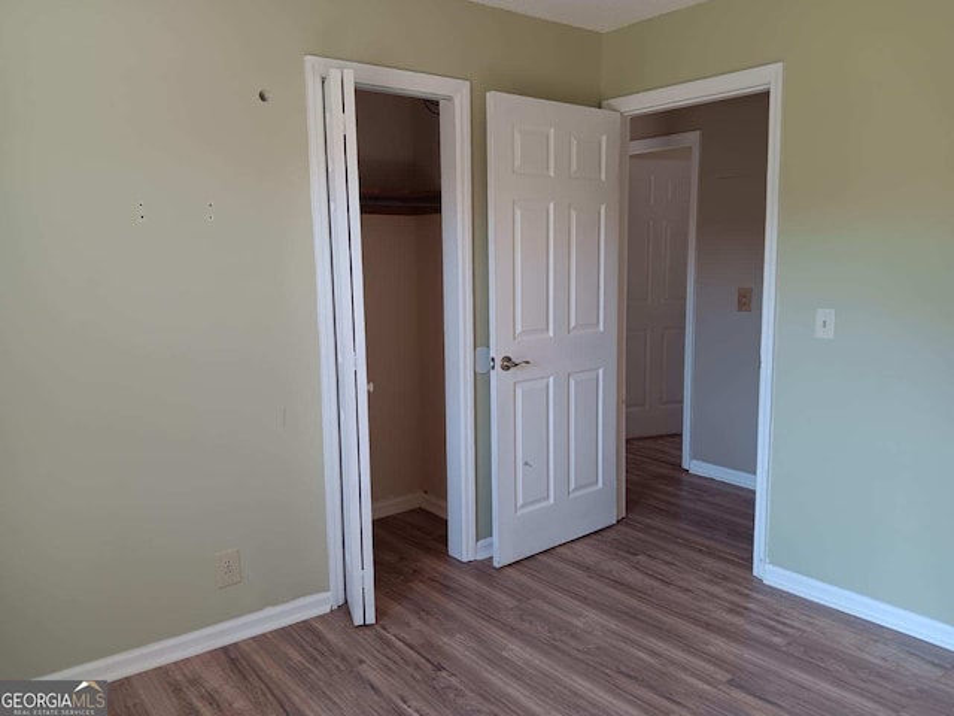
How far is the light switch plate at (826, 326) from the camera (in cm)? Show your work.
Edge pixels: (825, 308), (824, 339)
True size: about 12.6 cm
Apparent size = sqrt((825 - 824)^2 + (339 - 308)^2) = 31 px
Focal length: about 730 px
Depth = focal length * true size / apparent size = 730 * 12.6 / 31 = 296.7 cm
